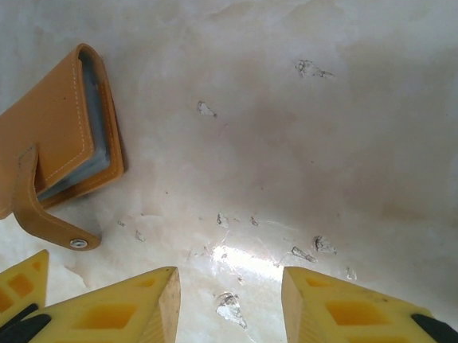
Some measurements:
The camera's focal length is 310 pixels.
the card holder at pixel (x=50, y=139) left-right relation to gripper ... Left
